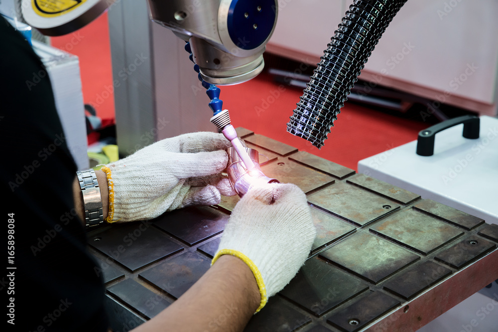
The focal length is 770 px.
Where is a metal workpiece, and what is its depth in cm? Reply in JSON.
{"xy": [244, 173], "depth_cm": 101.0}
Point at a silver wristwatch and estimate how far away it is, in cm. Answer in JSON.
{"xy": [90, 197], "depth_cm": 99.7}
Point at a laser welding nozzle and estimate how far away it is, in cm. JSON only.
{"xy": [232, 137], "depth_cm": 95.8}
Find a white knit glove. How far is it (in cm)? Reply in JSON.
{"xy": [169, 176], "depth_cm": 103.7}
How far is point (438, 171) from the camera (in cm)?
122.9
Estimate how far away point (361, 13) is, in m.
0.890
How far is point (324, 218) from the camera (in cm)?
102.7
